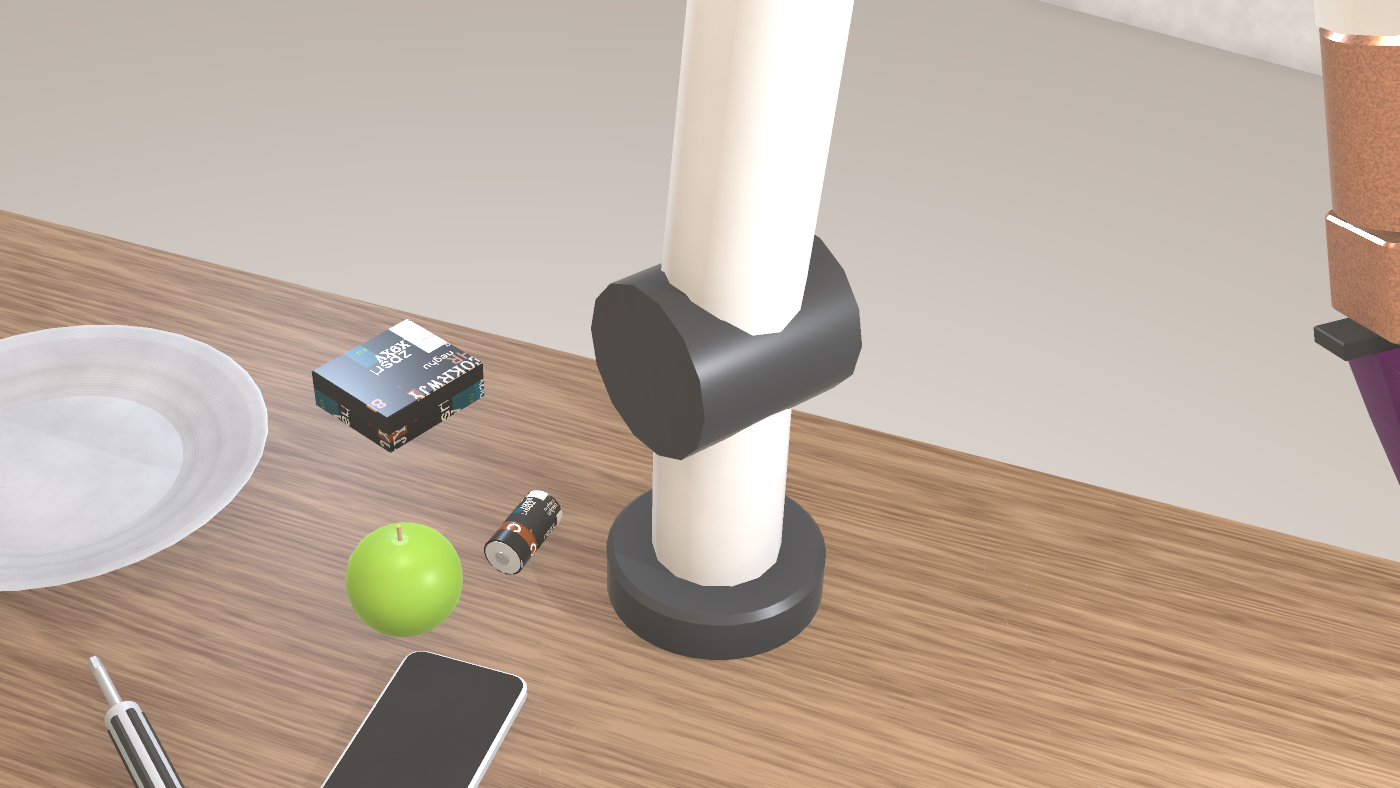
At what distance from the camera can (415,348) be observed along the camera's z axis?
3.699ft

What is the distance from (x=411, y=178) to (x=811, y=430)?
2037 millimetres

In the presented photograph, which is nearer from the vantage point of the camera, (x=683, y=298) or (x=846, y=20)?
(x=846, y=20)

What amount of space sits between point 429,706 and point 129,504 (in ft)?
0.85

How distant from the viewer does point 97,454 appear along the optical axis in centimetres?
107.0

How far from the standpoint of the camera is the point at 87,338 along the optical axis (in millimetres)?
1142

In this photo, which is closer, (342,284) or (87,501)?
(87,501)

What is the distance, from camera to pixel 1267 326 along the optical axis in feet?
8.95

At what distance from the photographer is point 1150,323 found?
8.938ft

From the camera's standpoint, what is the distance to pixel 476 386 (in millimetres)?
1124

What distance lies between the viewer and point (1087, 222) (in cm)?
296.7

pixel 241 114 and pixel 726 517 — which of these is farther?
pixel 241 114

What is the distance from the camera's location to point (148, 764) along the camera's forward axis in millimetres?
855

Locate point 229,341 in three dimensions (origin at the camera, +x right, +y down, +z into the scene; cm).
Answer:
(-32.7, -3.7, 117.7)

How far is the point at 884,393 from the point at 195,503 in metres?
1.64

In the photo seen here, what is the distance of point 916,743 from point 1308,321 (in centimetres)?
205.5

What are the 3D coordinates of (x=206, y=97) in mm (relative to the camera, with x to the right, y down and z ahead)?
(-946, -568, 3243)
